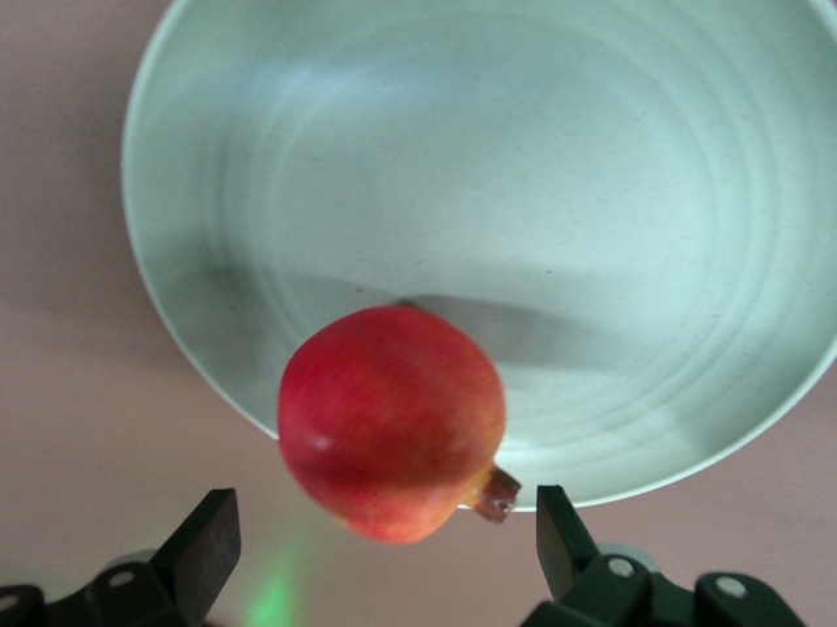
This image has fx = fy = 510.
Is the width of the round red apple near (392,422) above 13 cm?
nope
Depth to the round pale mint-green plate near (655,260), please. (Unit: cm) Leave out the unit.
16.3
